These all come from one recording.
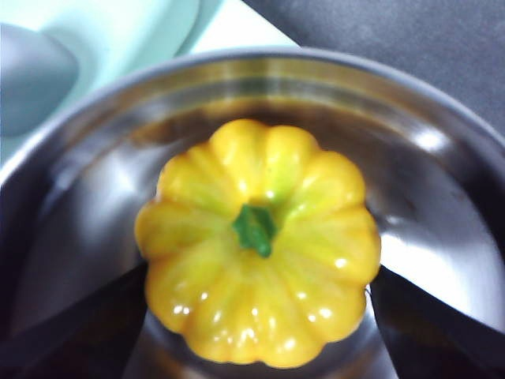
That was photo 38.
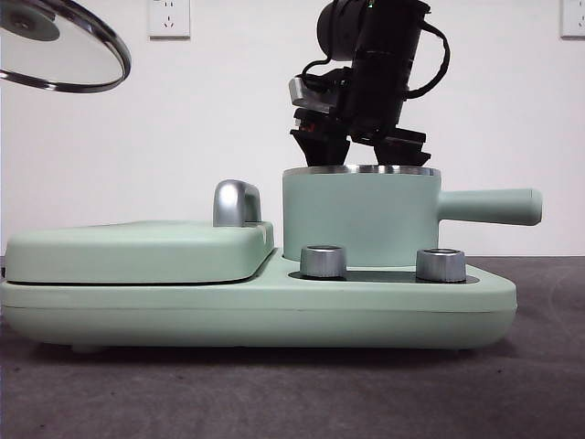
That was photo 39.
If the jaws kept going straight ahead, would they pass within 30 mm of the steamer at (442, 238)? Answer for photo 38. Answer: no
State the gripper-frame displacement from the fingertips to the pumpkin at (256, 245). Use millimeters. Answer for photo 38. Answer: left: 2 mm, up: 25 mm, back: 24 mm
